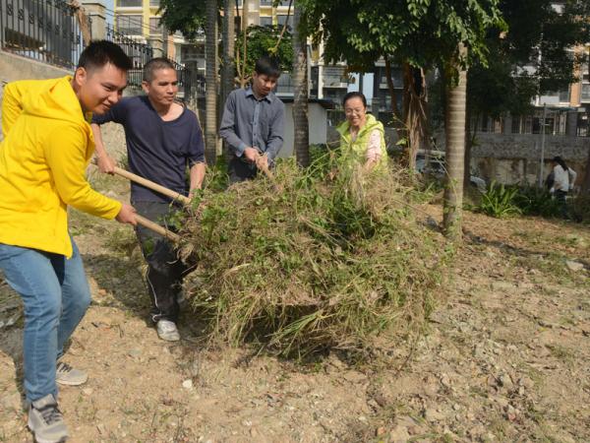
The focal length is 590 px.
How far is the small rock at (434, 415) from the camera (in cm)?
305.7
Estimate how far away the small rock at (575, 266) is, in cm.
609.4
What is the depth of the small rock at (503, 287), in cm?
526.6
